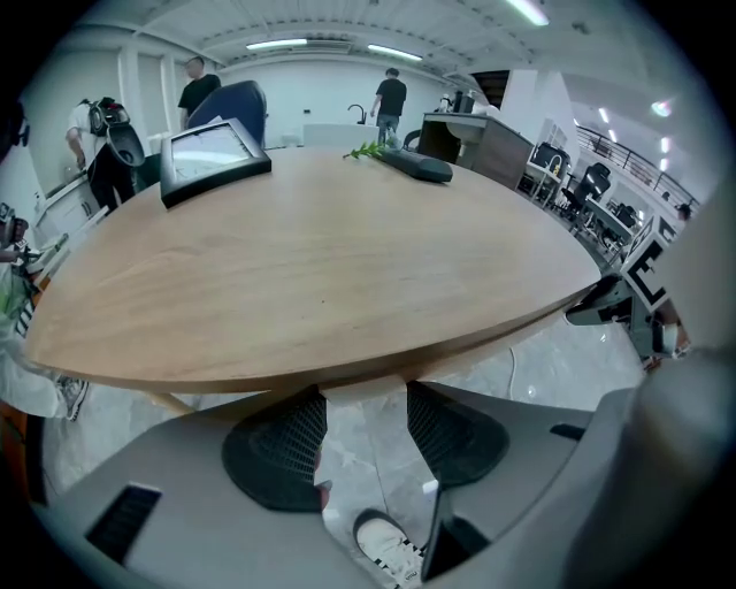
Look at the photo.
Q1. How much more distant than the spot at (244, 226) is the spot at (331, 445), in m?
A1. Roughly 0.26 meters

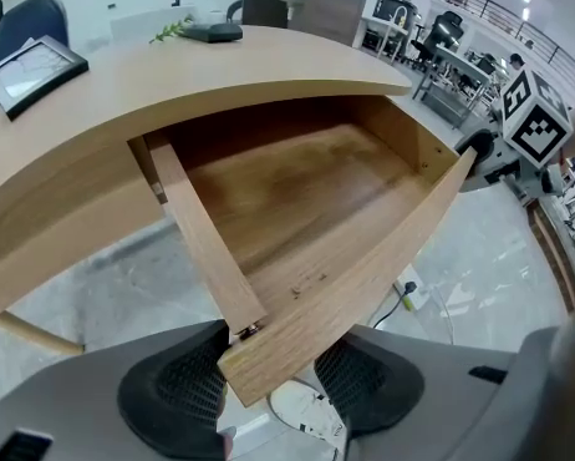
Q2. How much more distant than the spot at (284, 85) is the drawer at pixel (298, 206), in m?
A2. Roughly 0.04 meters

